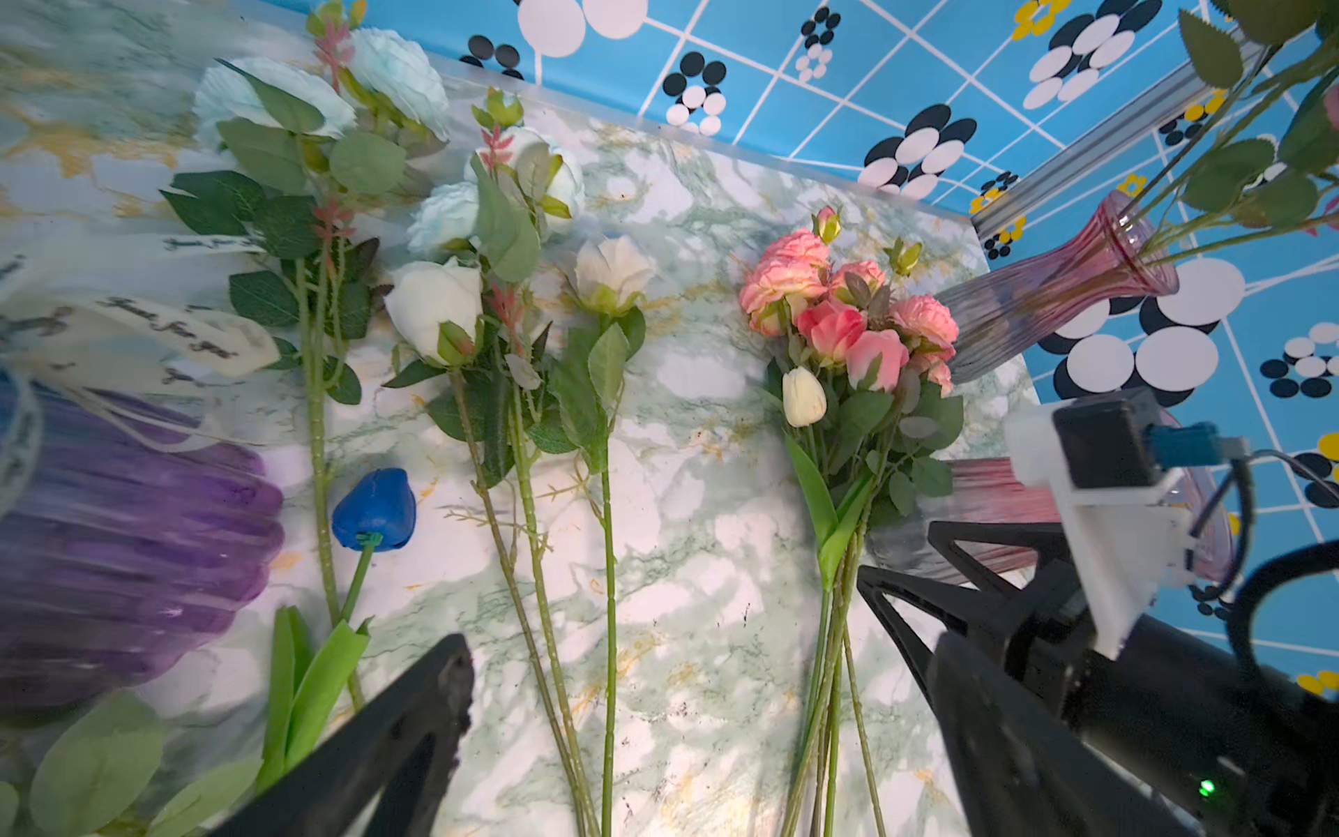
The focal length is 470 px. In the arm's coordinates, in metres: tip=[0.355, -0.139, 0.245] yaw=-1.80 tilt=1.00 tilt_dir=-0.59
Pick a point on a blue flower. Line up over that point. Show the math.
Blue flower: at (379, 510)
Going straight down, the gripper lands at: (506, 639)
Offset right in the image ≈ -0.078 m
Offset up in the image ≈ 0.058 m
Image right, in the arm's axes = (cos(yaw), sin(yaw)) = (cos(-1.80), sin(-1.80)) = (-0.227, -0.974)
Image up, in the arm's axes = (-sin(yaw), cos(yaw)) = (0.974, -0.227)
Move = offset right × image right + offset up × image up = -0.078 × (-0.227, -0.974) + 0.058 × (0.974, -0.227) = (0.074, 0.063) m
Goal = tip + move = (0.355, -0.139) + (0.074, 0.063) = (0.429, -0.076) m
Distance to move = √(0.074² + 0.063²) = 0.097 m
Lined up before the move (within 0.02 m)? 0.097 ≥ 0.02, so no
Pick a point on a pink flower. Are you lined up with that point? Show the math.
Pink flower: at (881, 344)
Going straight down, the gripper lands at: (506, 639)
Offset right in the image ≈ 0.254 m
Offset up in the image ≈ 0.209 m
Image right, in the arm's axes = (cos(yaw), sin(yaw)) = (cos(-1.80), sin(-1.80)) = (-0.227, -0.974)
Image up, in the arm's axes = (-sin(yaw), cos(yaw)) = (0.974, -0.227)
Move = offset right × image right + offset up × image up = 0.254 × (-0.227, -0.974) + 0.209 × (0.974, -0.227) = (0.146, -0.295) m
Goal = tip + move = (0.355, -0.139) + (0.146, -0.295) = (0.501, -0.434) m
Distance to move = √(0.146² + (-0.295)²) = 0.329 m
Lined up (within 0.02 m)? 0.329 ≥ 0.02, so no
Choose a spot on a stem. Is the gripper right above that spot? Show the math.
Stem: at (867, 757)
Going straight down, the gripper lands at: (506, 639)
Offset right in the image ≈ 0.277 m
Offset up in the image ≈ -0.079 m
Image right, in the arm's axes = (cos(yaw), sin(yaw)) = (cos(-1.80), sin(-1.80)) = (-0.227, -0.974)
Image up, in the arm's axes = (-sin(yaw), cos(yaw)) = (0.974, -0.227)
Move = offset right × image right + offset up × image up = 0.277 × (-0.227, -0.974) + (-0.079) × (0.974, -0.227) = (-0.140, -0.252) m
Goal = tip + move = (0.355, -0.139) + (-0.140, -0.252) = (0.215, -0.391) m
Distance to move = √((-0.140)² + (-0.252)²) = 0.288 m
Lined up (within 0.02 m)? 0.288 ≥ 0.02, so no
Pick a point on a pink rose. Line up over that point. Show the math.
Pink rose: at (923, 318)
Going straight down, the gripper lands at: (506, 639)
Offset right in the image ≈ 0.310 m
Offset up in the image ≈ 0.247 m
Image right, in the arm's axes = (cos(yaw), sin(yaw)) = (cos(-1.80), sin(-1.80)) = (-0.227, -0.974)
Image up, in the arm's axes = (-sin(yaw), cos(yaw)) = (0.974, -0.227)
Move = offset right × image right + offset up × image up = 0.310 × (-0.227, -0.974) + 0.247 × (0.974, -0.227) = (0.170, -0.358) m
Goal = tip + move = (0.355, -0.139) + (0.170, -0.358) = (0.525, -0.497) m
Distance to move = √(0.170² + (-0.358)²) = 0.396 m
Lined up before the move (within 0.02 m)? 0.396 ≥ 0.02, so no
